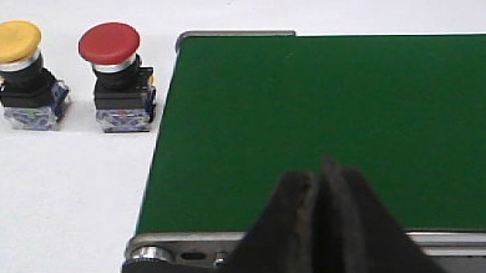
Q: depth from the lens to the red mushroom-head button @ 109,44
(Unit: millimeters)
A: 394 millimeters from the camera.
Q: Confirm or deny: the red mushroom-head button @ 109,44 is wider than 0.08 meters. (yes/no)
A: No.
